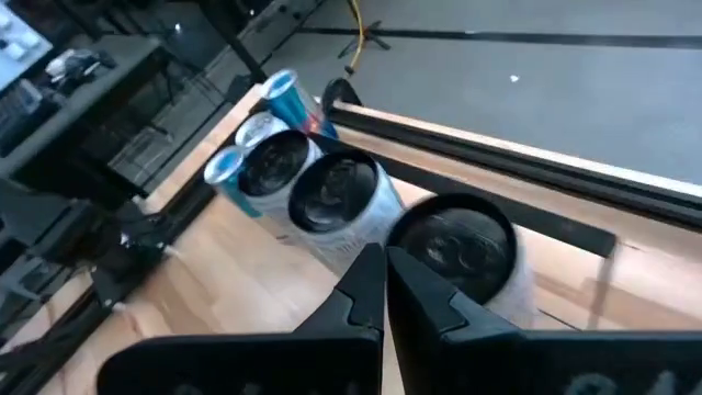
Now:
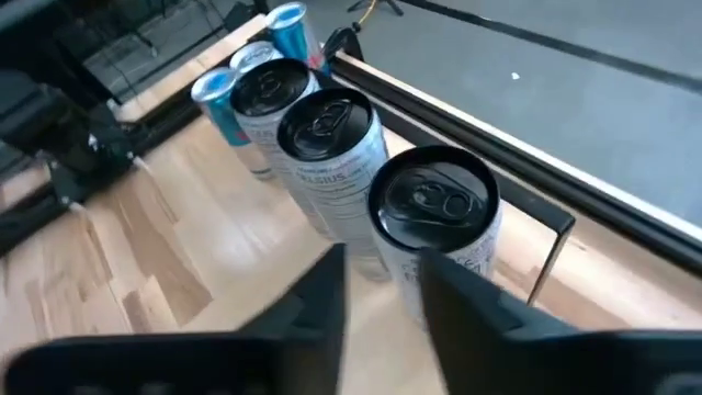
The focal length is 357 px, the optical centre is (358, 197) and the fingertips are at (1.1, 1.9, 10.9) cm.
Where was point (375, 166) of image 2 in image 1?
[391, 222]
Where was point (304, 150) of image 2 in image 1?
[317, 222]
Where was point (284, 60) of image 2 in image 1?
[283, 134]
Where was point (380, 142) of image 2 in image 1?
[391, 195]
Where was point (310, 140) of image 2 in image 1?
[321, 210]
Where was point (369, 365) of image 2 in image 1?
out of view
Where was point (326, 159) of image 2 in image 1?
[340, 227]
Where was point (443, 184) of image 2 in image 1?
[457, 235]
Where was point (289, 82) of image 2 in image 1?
[290, 154]
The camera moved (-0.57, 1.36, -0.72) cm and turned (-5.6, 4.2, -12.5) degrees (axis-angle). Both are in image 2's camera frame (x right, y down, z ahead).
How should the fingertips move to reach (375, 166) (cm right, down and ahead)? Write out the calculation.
In image 1: (391, 222)
Lens distortion: small
Without the rotation = (391, 222) rotated by (5.6, -4.2, 12.5) degrees = (363, 191)
Disparity in y = 191 - 166 = 25 px
Pixels from centre = 191 - 197 = -6 px
Depth = (focal length * move down - pixels from centre * move ahead) / disparity = (357 * 1.36 - (-6) * (-0.72)) / 25 = (485.52 - 4.32) / 25 = 481.2 / 25 = 19.2 cm
Right of the camera = (x - centre x) * depth / focal length = (375 - 358) * 19.2 / 357 = 0.9 cm
Down from the camera = (y - centre y) * depth / focal length = (166 - 197) * 19.2 / 357 = -1.7 cm
Offset = (right, down, depth) - fingertips = (0.9, -1.7, 19.2) - (1.1, 1.9, 10.9) = (-0.2, -3.6, 8.3) cm
Between the fingers? no
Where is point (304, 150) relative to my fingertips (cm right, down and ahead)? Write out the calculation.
In image 1: (317, 222)
Lens distortion: small
Without the rotation = (317, 222) rotated by (5.6, -4.2, 12.5) degrees = (290, 175)
Disparity in y = 175 - 150 = 25 px
Pixels from centre = 175 - 197 = -22 px
Depth = (focal length * move down - pixels from centre * move ahead) / disparity = (357 * 1.36 - (-22) * (-0.72)) / 25 = (485.52 - 15.84) / 25 = 469.68 / 25 = 18.8 cm
Right of the camera = (x - centre x) * depth / focal length = (304 - 358) * 18.8 / 357 = -2.8 cm
Down from the camera = (y - centre y) * depth / focal length = (150 - 197) * 18.8 / 357 = -2.5 cm
Offset = (right, down, depth) - fingertips = (-2.8, -2.5, 18.8) - (1.1, 1.9, 10.9) = (-3.9, -4.4, 7.9) cm
Between the fingers? no
